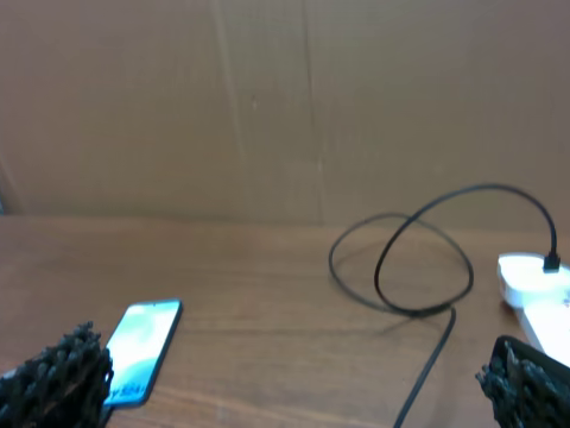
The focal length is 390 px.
Question: Am I right that the spot at <124, 197> is closer to the camera than the spot at <352, 90>, or not? Yes or no?
Answer: no

Question: Out of the spot at <343, 326> and the spot at <365, 112>, which is closer in?
Answer: the spot at <343, 326>

Question: Give me the range from the camera to the spot at <6, 58>.
Answer: 30.5 inches

Question: How far off is the spot at <223, 118> from whoever took this picture?
Answer: 26.6 inches

Question: need distance the spot at <124, 197> to the spot at <352, 90>
Answer: 21.0 inches

Question: Report the depth value at the spot at <529, 30>.
Answer: 18.8 inches

